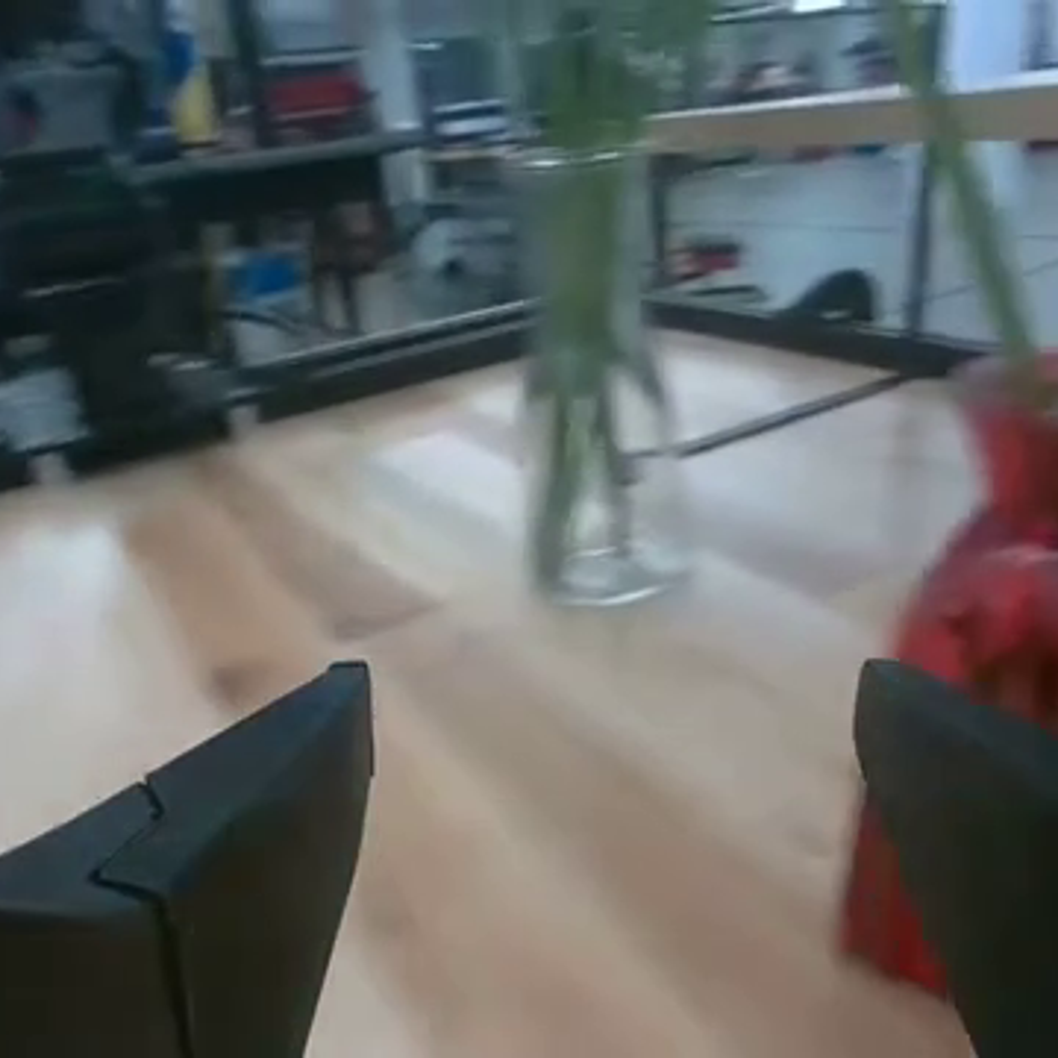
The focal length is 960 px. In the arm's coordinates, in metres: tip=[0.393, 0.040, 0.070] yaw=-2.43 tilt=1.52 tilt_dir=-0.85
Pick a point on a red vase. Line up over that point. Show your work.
Red vase: at (1056, 677)
Where the gripper would land: below the picture
Offset right in the picture: about 0.070 m
Offset up in the picture: about 0.034 m
Picture right, in the arm's axes = (cos(yaw), sin(yaw)) = (cos(-2.43), sin(-2.43)) = (-0.757, -0.653)
Picture up, in the arm's axes = (-sin(yaw), cos(yaw)) = (0.653, -0.757)
Move = offset right * picture right + offset up * picture up = 0.070 * (-0.757, -0.653) + 0.034 * (0.653, -0.757) = (-0.031, -0.071) m
Goal = tip + move = (0.393, 0.040) + (-0.031, -0.071) = (0.362, -0.031) m
Distance to move = sqrt((-0.031)^2 + (-0.071)^2) = 0.077 m
Already lined up (within 0.02 m)? 0.077 >= 0.02, so no
